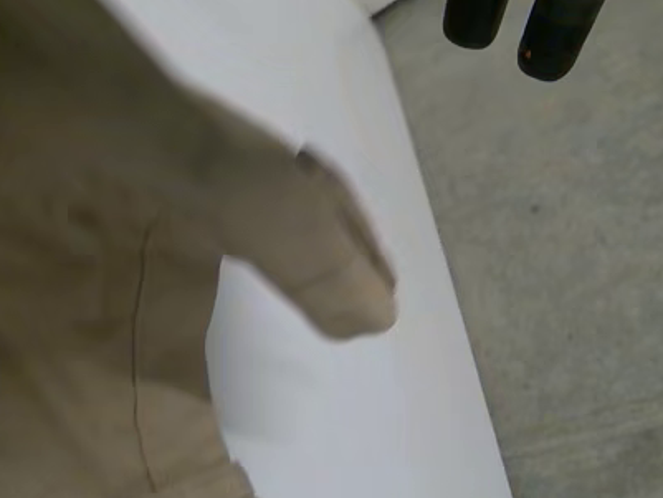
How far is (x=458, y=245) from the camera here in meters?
0.681

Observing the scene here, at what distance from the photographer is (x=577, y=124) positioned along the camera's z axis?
657 mm

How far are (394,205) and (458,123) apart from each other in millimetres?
171

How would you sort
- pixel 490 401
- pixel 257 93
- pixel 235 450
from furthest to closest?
pixel 490 401 → pixel 257 93 → pixel 235 450

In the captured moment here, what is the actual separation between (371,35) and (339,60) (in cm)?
18.4

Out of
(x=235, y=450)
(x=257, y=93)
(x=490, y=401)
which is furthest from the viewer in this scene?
(x=490, y=401)

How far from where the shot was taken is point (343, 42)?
2.254 ft

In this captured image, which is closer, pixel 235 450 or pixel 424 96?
pixel 235 450

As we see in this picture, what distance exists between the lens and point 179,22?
392 millimetres

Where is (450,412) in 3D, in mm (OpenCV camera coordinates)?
(92, 128, 526)

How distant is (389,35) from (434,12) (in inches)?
2.47

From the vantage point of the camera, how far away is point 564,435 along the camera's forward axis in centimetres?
56.2

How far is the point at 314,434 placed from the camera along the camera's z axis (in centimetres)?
34.4

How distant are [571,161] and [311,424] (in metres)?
0.426

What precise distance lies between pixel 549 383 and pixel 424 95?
0.365 meters

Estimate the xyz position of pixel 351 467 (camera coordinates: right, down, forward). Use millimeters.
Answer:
(10, 118, 360)

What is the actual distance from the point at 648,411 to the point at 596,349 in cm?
6.1

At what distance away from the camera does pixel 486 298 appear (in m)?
0.643

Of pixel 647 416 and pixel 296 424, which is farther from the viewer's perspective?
pixel 647 416

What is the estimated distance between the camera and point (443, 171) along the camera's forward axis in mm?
724

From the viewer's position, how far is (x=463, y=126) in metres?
0.733

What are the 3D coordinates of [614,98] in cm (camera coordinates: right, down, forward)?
(27.2, -14.6, 64.7)

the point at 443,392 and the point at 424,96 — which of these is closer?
the point at 443,392
